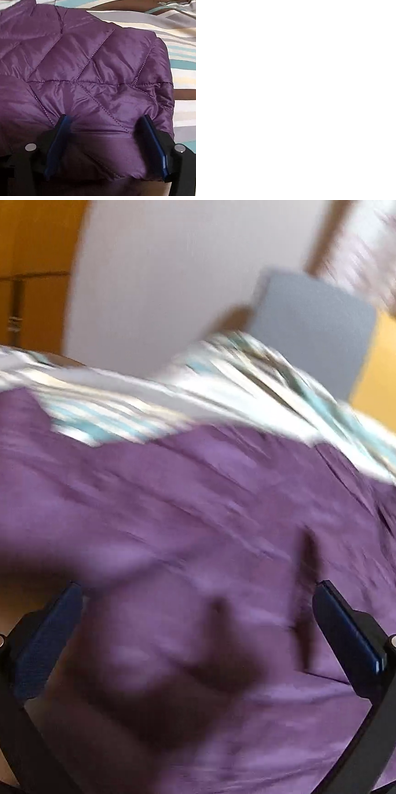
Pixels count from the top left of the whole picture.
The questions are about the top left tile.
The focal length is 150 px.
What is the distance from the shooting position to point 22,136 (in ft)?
0.352

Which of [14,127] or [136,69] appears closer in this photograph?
[14,127]

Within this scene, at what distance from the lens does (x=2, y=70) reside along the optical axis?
0.136 m

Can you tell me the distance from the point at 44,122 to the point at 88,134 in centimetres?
3.6

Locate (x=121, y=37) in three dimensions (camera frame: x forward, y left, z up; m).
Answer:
(0.153, -0.025, 0.064)

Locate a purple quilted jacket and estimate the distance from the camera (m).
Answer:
(35, 69), 0.140 m

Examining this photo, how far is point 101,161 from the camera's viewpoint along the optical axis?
0.329ft

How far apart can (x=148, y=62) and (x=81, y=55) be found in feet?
0.214

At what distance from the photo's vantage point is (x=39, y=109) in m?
0.121

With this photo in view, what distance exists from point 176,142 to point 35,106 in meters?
0.129

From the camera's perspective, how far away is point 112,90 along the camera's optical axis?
12.9cm

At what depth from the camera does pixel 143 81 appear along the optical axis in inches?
5.19

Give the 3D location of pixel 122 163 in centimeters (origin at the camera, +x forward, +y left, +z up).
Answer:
(9.8, -1.6, -4.6)

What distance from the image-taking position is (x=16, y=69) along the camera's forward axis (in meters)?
0.138

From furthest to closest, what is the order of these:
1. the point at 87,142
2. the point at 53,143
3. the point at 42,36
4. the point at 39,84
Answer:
the point at 42,36 > the point at 39,84 > the point at 87,142 > the point at 53,143

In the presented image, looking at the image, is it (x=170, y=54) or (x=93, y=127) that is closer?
(x=93, y=127)

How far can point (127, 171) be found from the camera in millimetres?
95

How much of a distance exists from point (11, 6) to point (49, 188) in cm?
30.4
